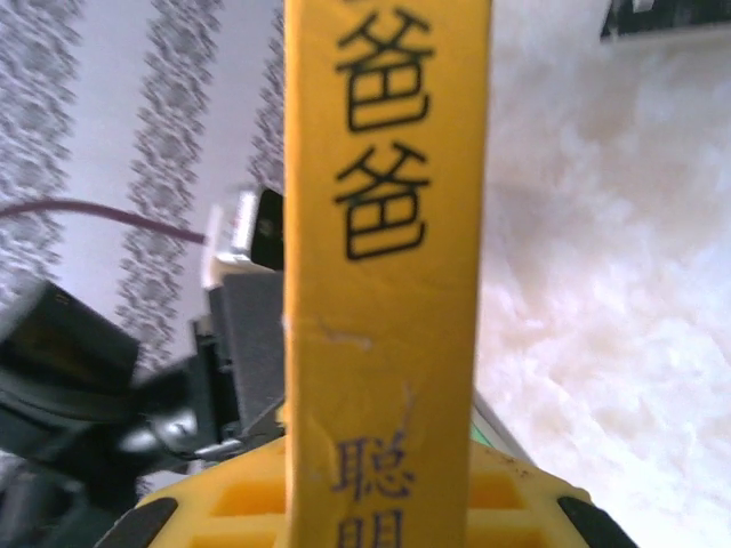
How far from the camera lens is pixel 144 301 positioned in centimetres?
56.8

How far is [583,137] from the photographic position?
0.28 metres

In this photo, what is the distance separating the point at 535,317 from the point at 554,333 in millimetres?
18

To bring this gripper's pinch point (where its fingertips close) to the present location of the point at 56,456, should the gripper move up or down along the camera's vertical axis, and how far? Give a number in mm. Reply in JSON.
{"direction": "down", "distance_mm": 52}

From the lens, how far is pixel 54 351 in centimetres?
20.0

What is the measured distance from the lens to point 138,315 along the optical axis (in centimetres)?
57.0

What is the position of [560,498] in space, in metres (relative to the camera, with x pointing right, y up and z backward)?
(0.027, -0.031, -0.062)

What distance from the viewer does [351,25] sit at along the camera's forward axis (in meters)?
0.04

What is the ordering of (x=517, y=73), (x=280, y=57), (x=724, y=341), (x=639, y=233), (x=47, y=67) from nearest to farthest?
1. (x=724, y=341)
2. (x=639, y=233)
3. (x=517, y=73)
4. (x=47, y=67)
5. (x=280, y=57)

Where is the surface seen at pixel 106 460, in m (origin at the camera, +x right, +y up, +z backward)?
(-0.137, -0.096, -0.235)

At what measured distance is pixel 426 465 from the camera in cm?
4.9

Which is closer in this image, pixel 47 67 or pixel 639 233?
pixel 639 233

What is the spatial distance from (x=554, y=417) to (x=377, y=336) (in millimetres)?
272

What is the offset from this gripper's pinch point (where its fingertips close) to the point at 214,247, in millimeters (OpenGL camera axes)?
(-80, 52, -142)

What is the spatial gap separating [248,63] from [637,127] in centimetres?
45.6

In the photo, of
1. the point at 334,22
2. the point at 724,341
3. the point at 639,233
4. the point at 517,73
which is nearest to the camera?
the point at 334,22

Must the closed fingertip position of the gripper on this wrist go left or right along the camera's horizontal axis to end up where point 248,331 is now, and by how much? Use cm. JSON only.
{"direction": "left", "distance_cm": 4.3}

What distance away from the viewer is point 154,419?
8.84 inches

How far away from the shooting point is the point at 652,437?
0.748 ft

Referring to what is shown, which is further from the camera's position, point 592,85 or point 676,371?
point 592,85

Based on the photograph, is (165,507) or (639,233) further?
(639,233)

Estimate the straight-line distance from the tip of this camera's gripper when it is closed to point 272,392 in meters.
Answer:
0.07

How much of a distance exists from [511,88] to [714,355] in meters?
0.23

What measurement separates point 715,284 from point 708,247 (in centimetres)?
1.9

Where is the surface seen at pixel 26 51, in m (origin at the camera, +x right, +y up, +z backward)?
(-0.343, 0.230, -0.450)

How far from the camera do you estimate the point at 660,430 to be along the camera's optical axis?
0.23m
